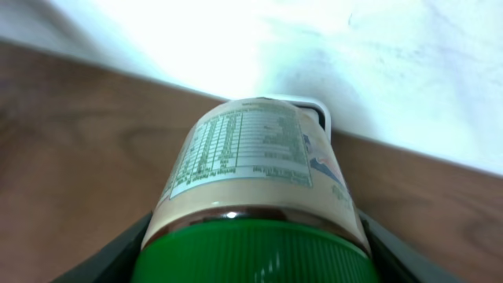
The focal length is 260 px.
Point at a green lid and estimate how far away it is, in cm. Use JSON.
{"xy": [247, 250], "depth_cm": 5.1}
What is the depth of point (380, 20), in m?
0.21
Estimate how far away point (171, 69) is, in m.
0.36
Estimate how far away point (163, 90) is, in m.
0.38
